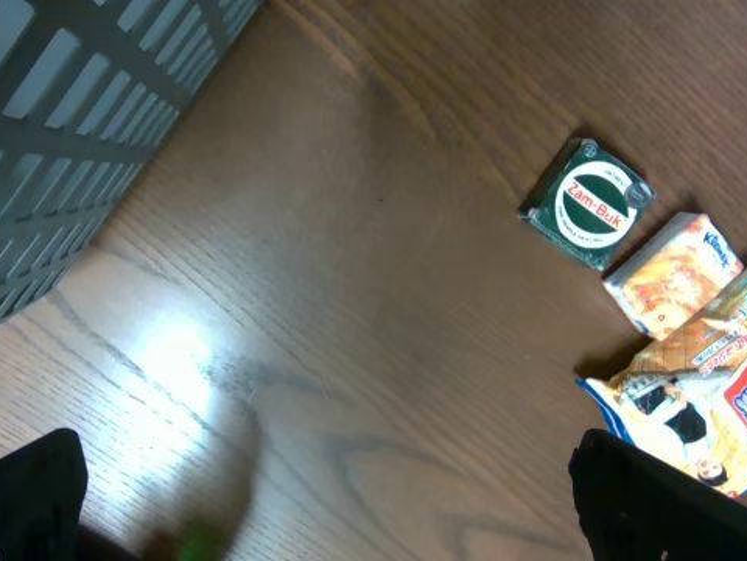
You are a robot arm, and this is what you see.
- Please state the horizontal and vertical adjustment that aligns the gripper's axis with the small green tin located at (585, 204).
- right: 6.7 in, then down: 1.0 in
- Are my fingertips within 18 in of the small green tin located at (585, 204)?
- yes
